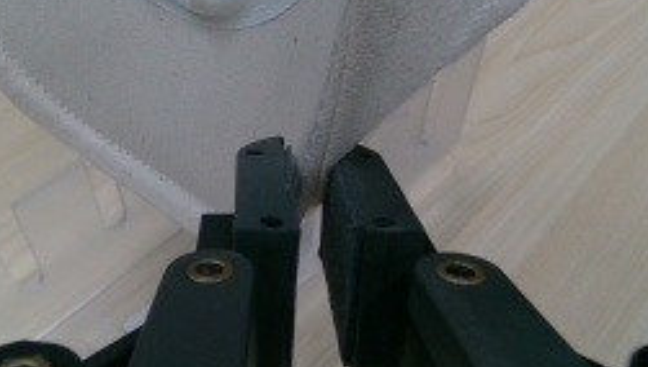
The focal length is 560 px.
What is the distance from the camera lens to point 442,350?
0.226 feet

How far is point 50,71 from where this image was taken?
0.15m

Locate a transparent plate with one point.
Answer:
(32,254)

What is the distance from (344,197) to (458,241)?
168 mm

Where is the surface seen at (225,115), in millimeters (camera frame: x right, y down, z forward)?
(-29, -20, 164)

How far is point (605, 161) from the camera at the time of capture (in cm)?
28.5

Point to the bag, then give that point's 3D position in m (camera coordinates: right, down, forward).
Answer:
(148, 83), at (-0.052, -0.030, 0.163)

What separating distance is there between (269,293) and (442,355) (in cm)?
2.7

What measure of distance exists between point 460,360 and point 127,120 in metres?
0.13

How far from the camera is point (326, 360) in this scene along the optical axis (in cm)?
21.4

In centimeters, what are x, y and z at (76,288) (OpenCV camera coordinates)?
(-10.0, 4.2, 21.7)

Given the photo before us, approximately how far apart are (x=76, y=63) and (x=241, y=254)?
0.345 ft

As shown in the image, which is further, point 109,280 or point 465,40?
point 109,280

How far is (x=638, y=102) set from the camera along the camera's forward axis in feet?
1.03

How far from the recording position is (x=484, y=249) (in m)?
0.25

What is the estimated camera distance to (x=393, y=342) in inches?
3.45

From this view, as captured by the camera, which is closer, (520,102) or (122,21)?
(122,21)

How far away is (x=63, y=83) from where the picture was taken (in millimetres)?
156

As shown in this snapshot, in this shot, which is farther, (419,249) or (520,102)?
(520,102)
